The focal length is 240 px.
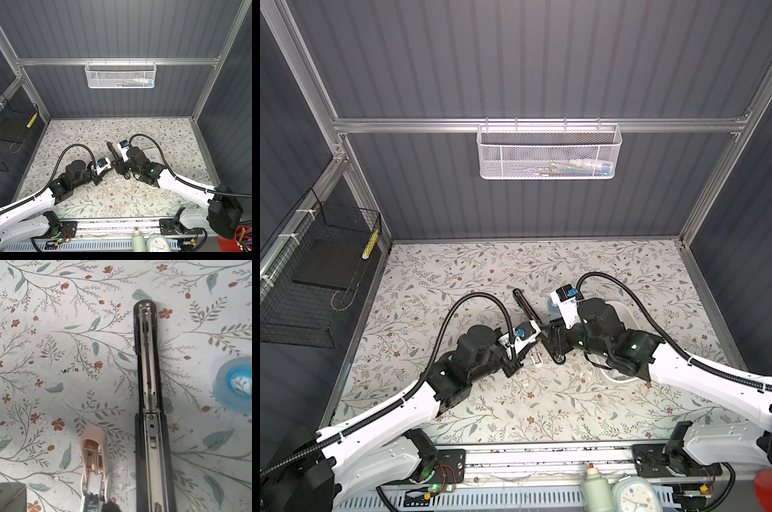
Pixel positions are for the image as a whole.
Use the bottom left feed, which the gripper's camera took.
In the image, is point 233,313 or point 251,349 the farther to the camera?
point 233,313

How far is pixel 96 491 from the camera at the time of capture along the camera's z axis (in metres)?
0.25

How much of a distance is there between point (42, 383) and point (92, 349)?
0.09 metres

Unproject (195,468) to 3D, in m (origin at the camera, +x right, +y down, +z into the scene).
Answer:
(0.063, 0.076, 0.276)

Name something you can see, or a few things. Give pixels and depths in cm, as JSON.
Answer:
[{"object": "black stapler", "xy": [152, 429], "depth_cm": 26.6}]

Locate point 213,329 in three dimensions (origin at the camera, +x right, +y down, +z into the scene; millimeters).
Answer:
(97, -65, 340)

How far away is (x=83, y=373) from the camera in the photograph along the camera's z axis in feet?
1.08

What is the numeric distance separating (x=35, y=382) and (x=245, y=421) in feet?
0.81

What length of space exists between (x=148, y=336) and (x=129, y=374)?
0.162ft

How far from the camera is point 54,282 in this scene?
40.6 cm

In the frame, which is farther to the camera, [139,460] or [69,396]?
[69,396]

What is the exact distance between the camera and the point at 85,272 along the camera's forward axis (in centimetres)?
40.7

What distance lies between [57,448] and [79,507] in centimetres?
6.6

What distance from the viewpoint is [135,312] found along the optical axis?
0.33m

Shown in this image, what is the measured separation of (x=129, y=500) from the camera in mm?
264

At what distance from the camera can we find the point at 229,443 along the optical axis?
0.936ft

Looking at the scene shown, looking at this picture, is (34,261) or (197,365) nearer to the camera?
(197,365)

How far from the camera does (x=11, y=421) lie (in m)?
0.30
